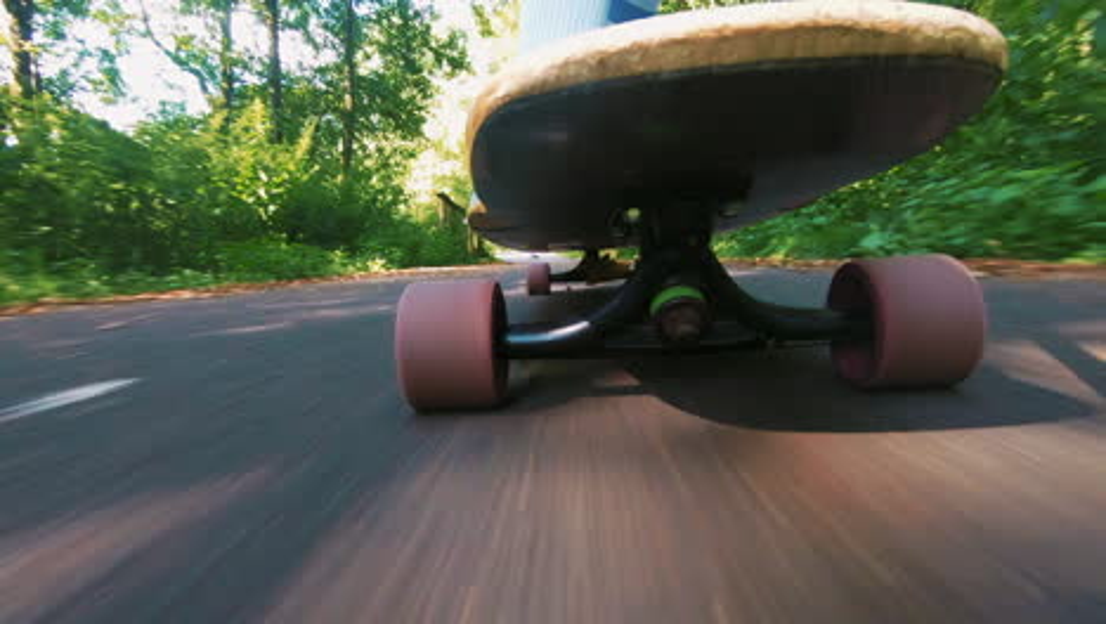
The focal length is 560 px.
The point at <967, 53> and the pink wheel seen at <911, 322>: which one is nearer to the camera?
the point at <967, 53>

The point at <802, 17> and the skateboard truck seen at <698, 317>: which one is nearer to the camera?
the point at <802, 17>

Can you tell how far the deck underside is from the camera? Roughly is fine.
approximately 215 mm

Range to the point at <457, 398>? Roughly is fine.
approximately 240 mm

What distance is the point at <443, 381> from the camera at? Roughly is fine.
approximately 237 mm

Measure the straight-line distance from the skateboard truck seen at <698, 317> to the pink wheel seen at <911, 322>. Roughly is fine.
approximately 82 mm

